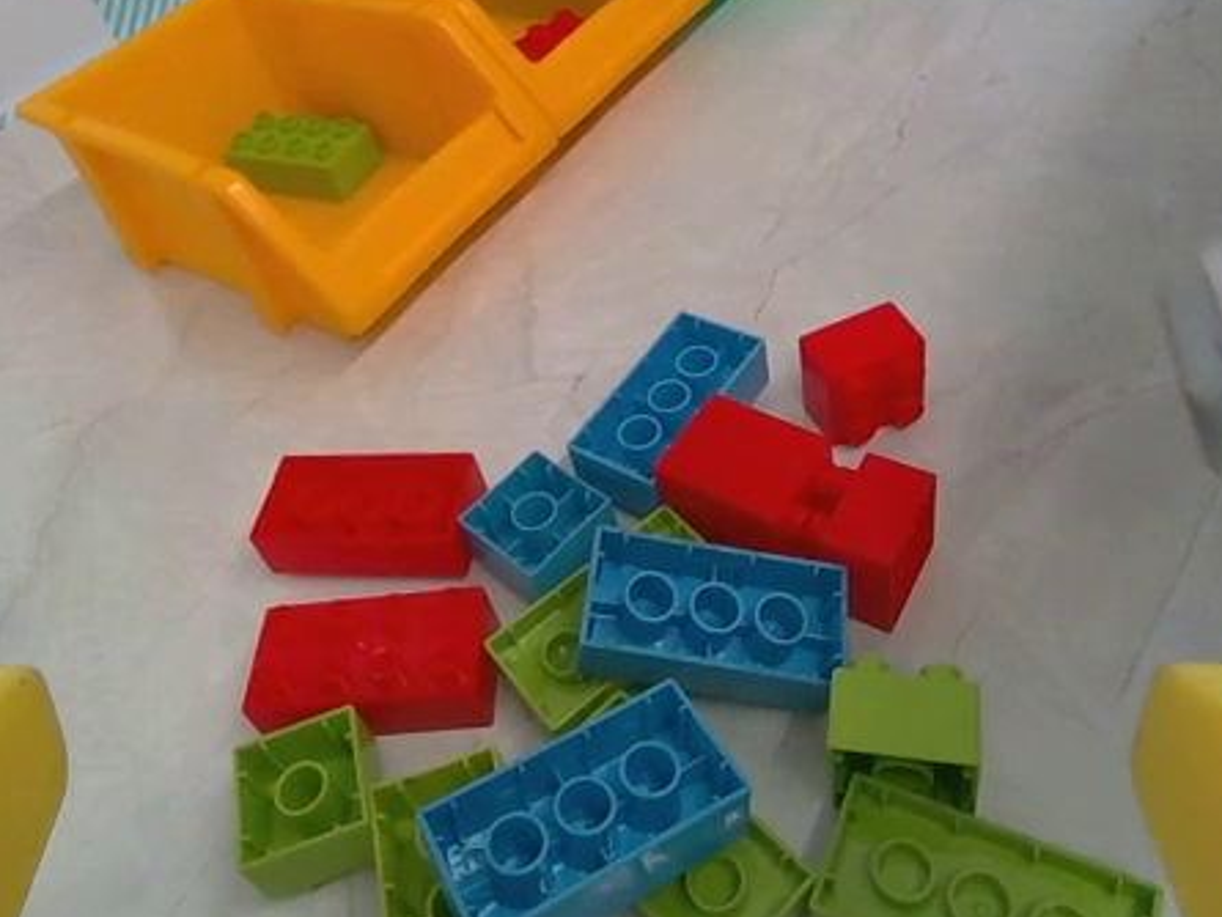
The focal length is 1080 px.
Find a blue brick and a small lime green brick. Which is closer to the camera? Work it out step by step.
Blue brick: at (558, 841), depth ≈ 22.3 cm
Small lime green brick: at (308, 772), depth ≈ 26.1 cm
Compare the depths: 22.3 < 26.1
Answer: blue brick
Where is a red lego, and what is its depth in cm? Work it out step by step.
Location: (405, 654)
Endpoints: (250, 674), (483, 655)
Size in pixels = √((483 − 250)² + (674 − 655)²) = 234 px
Actual size ≈ 6.3 cm
Depth = focal length × actual size / size in pixels = 1080 × 6.3 / 234 = 29.1 cm
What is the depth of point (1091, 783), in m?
0.243
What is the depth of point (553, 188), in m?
0.453
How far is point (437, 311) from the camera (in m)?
0.410
